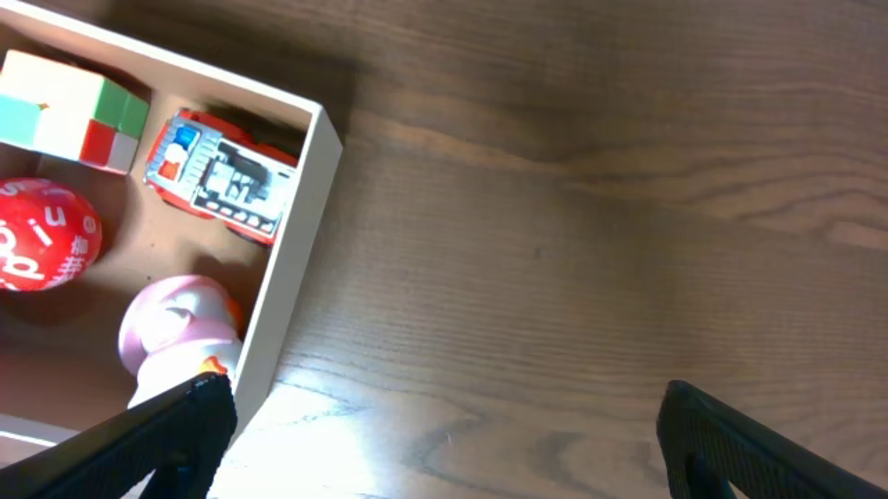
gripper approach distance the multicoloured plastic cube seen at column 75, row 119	18 centimetres
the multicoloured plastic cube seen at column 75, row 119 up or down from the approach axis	up
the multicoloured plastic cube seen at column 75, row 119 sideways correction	left: 20 centimetres
